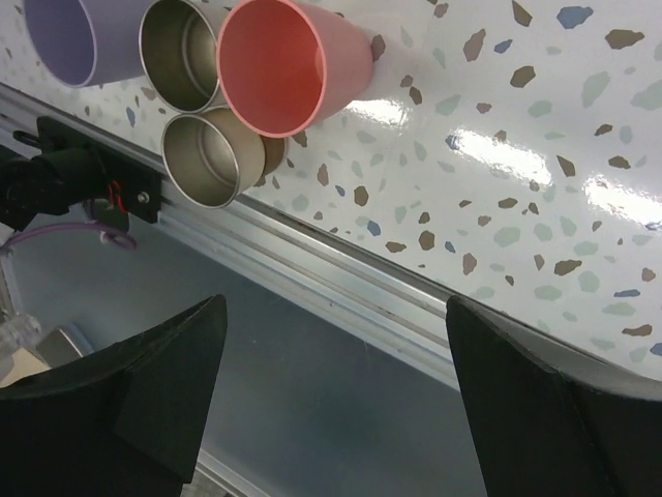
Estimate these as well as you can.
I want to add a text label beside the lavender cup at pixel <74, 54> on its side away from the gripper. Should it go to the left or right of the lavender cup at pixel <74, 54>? left
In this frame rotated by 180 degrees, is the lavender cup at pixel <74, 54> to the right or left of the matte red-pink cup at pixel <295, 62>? right
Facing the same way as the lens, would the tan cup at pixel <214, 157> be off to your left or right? left
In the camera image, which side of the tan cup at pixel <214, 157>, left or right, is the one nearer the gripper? right
